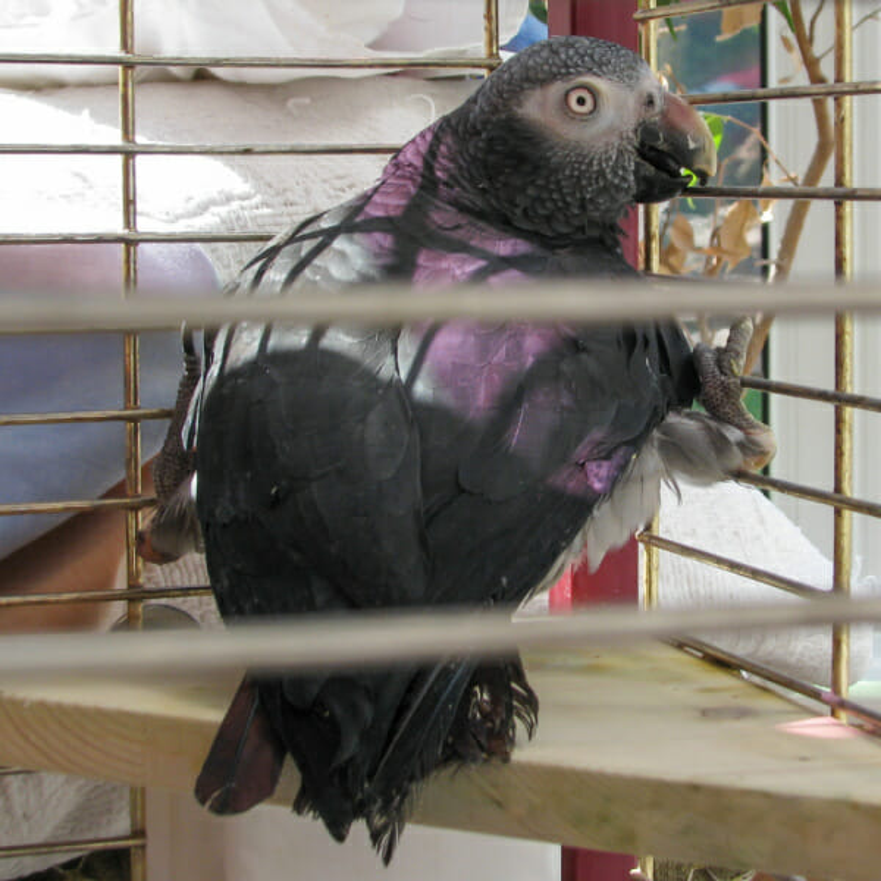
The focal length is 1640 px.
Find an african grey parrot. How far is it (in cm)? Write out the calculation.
Pixel: (447, 425)
Edge pixels: (247, 806), (617, 49)
Apparent span = √((617 - 247)² + (806 - 49)²) = 843 px
Actual span ≈ 27.0 cm
Distance = focal length · actual span / apparent span = 1640 · 27.0 / 843 = 52.5 cm
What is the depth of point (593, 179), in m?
0.604
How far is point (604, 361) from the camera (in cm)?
53.7
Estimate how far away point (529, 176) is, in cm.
60.3
